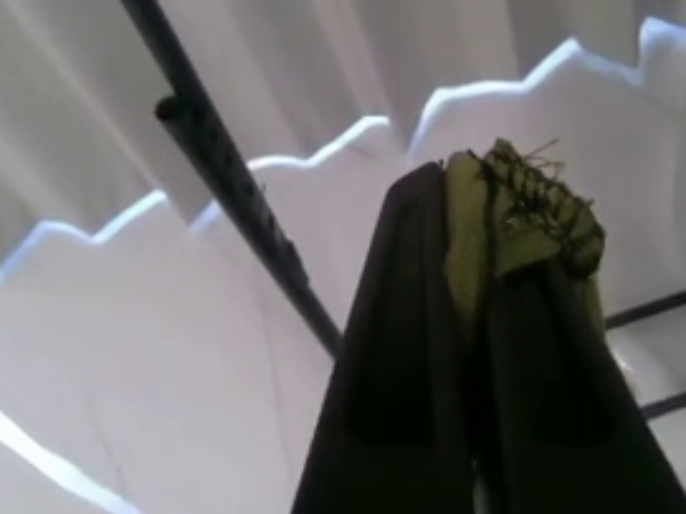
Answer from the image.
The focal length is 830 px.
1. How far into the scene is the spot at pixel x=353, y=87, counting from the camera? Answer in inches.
Looks like 55.8 in.
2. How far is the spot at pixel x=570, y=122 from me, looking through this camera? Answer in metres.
Estimated at 1.370 m.
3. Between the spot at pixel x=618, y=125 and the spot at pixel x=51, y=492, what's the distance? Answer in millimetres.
roughly 1070 mm
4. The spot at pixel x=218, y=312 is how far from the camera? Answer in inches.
Roughly 53.7 in from the viewpoint.
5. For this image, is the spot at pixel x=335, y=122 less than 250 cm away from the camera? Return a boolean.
true
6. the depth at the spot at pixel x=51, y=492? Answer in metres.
The depth is 1.278 m.
